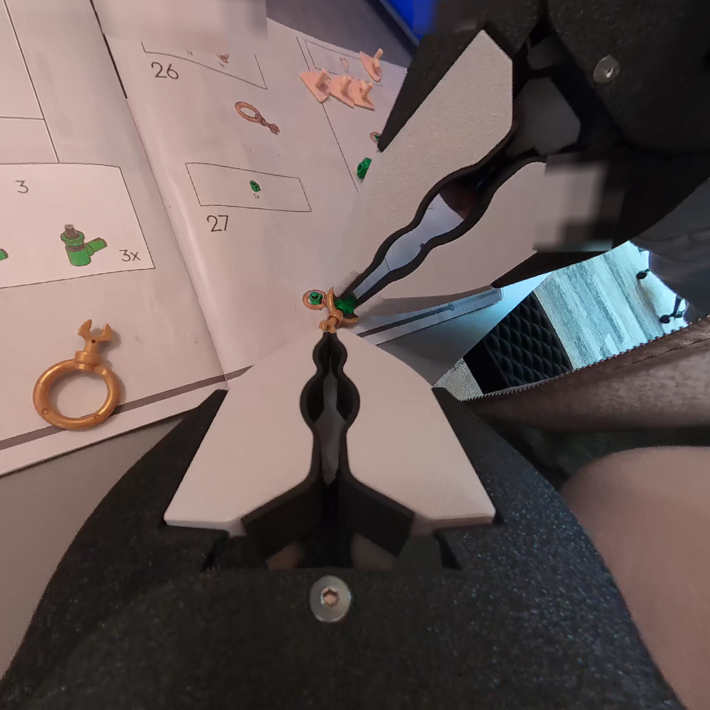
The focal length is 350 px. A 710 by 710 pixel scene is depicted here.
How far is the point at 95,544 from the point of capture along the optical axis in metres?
0.057

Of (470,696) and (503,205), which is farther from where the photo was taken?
(503,205)

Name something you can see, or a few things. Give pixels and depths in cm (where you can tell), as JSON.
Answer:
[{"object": "loose green stud", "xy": [364, 168]}, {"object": "tiny green stud", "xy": [345, 302], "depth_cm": 15.4}, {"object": "open instruction booklet", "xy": [194, 300], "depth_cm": 12.0}]

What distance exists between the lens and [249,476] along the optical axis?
71 millimetres

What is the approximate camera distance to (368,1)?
246 millimetres

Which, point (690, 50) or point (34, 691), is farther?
point (690, 50)

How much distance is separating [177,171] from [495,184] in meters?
0.115

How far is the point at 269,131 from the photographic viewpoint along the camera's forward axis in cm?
16.2

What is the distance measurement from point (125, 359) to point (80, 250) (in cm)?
3.7

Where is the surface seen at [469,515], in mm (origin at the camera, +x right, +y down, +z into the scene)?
(21, 30, 66)

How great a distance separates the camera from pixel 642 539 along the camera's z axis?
0.132 metres

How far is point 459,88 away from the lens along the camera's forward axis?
10.9 cm

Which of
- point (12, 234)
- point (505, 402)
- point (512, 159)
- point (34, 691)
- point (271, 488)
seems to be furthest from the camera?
point (505, 402)

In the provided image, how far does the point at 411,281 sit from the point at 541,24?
8.1cm

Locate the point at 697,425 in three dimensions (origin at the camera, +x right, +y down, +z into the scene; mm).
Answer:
(141, 29, 156)

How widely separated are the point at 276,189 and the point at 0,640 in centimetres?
16.8

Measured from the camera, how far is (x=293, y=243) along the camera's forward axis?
0.153m

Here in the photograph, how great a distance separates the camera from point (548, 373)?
335mm
